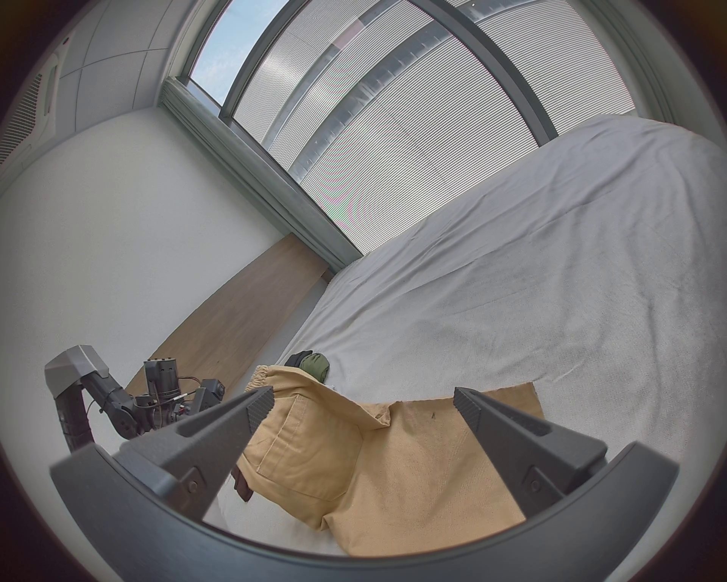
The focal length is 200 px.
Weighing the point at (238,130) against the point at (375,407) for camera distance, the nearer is the point at (375,407).
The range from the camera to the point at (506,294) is 28.9 centimeters.
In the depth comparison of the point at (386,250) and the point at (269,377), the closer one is the point at (269,377).
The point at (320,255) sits 144.8 centimeters from the camera.
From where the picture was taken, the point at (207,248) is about 98.8 centimeters away.
